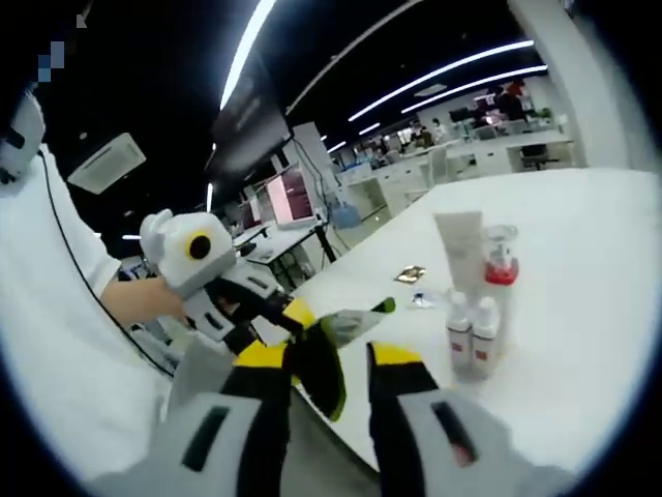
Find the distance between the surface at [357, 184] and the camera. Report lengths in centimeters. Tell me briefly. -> The surface at [357, 184] appears at a camera distance of 379.9 centimeters.
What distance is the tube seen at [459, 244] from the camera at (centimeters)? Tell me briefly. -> The z-distance from the camera to the tube seen at [459, 244] is 20.5 centimeters.
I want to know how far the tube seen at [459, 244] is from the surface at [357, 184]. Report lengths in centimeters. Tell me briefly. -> As the crow flies, the tube seen at [459, 244] to the surface at [357, 184] is 378.5 centimeters.
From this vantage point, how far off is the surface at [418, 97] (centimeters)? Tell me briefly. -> From where the picture was taken, the surface at [418, 97] is about 413.4 centimeters away.
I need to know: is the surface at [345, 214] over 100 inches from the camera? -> yes
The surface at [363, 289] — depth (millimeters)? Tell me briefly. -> Relative to the camera, the surface at [363, 289] sits at a depth of 512 millimeters.
